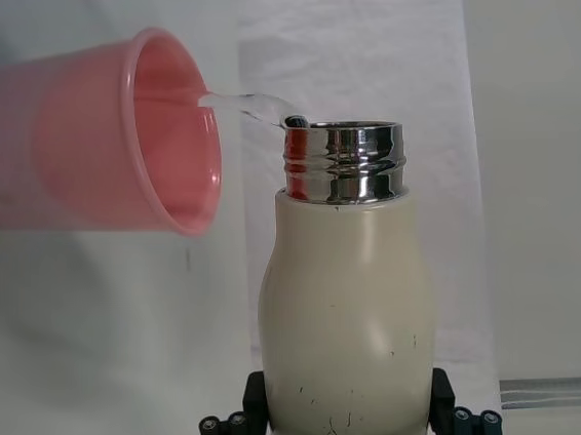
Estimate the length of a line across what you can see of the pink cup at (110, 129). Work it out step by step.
Physical size ≈ 5.5 cm
Endpoints: (110, 44), (110, 229)
Size in pixels = 229 − 44 = 185 px
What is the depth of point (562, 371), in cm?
73.5
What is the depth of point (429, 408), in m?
0.159
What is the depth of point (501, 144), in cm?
79.3
